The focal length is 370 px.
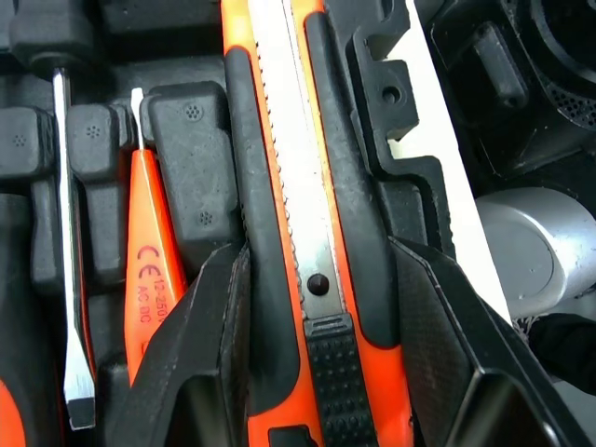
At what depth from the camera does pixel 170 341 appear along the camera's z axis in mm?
63

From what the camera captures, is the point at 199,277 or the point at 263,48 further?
the point at 263,48

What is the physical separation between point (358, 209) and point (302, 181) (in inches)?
0.66

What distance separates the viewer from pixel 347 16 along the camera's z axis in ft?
0.35

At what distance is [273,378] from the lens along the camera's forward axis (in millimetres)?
86

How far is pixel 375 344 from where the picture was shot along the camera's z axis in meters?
0.09

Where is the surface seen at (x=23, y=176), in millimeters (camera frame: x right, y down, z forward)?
(-74, -12, 97)

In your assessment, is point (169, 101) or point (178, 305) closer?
point (178, 305)

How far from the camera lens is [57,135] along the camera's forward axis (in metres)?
0.10

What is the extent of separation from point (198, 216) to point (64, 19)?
0.07m

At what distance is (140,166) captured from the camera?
0.10 m

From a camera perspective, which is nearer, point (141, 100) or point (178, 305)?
point (178, 305)

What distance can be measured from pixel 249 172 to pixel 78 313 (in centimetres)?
5.7

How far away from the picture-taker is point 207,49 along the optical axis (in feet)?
0.38

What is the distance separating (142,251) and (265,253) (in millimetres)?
32

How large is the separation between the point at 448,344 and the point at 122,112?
99 millimetres

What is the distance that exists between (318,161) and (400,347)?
0.170ft

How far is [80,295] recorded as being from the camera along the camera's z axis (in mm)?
94

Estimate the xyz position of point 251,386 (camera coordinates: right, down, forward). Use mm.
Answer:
(-11, 39, 86)

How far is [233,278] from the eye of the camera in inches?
3.04

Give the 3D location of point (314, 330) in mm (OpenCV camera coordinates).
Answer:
(4, 26, 87)
